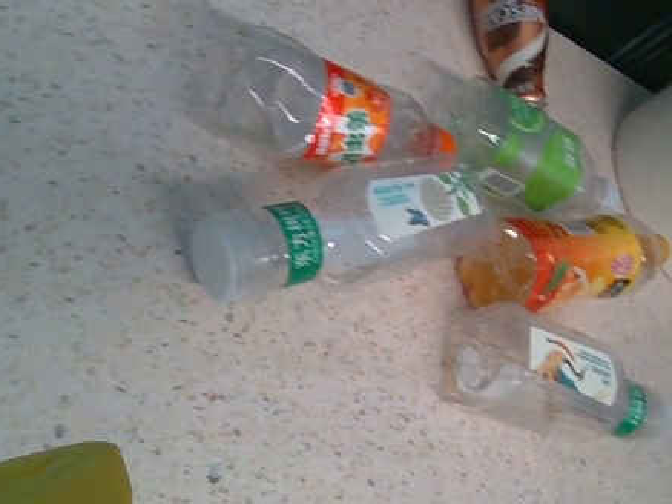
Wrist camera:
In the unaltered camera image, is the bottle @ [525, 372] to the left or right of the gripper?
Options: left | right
right
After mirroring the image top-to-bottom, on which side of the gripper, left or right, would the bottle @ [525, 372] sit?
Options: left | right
right
